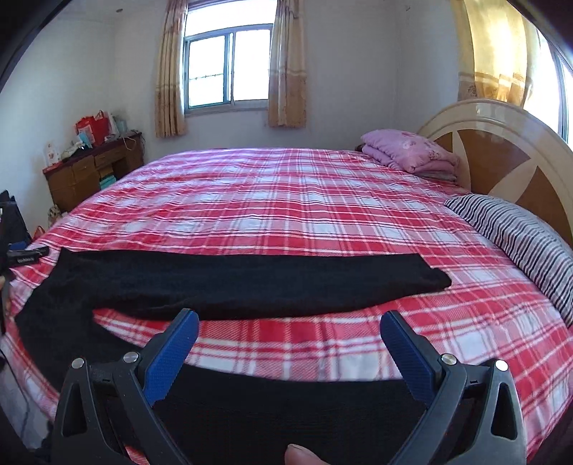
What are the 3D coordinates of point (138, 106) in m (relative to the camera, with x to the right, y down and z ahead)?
(-1.777, -1.649, 1.739)

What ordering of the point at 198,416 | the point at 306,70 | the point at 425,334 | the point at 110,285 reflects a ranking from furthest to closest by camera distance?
the point at 306,70, the point at 110,285, the point at 425,334, the point at 198,416

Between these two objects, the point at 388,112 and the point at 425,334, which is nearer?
the point at 425,334

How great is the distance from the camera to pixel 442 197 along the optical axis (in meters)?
0.696

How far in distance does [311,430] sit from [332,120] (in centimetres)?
229.9

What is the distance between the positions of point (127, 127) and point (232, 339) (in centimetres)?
295.7

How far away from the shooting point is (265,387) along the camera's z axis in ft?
0.624

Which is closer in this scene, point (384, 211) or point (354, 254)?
point (354, 254)

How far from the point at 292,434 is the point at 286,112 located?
2171mm

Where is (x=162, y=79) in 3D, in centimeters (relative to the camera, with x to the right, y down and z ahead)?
(-133.2, -176.4, 153.2)

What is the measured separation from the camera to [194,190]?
67.0cm

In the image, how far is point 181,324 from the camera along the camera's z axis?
94 millimetres

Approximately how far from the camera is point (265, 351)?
0.761ft

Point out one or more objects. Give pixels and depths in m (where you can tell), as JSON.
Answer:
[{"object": "red plaid bed", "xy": [286, 201], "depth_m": 0.588}, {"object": "folded pink quilt", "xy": [411, 152], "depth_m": 0.899}, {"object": "striped pillow", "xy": [519, 242]}, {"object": "wooden desk", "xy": [89, 170]}, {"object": "headboard", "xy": [501, 150]}]

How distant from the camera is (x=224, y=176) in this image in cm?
79.7

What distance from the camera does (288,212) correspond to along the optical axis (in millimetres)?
534

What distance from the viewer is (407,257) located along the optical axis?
0.382 meters

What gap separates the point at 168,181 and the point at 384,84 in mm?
2193
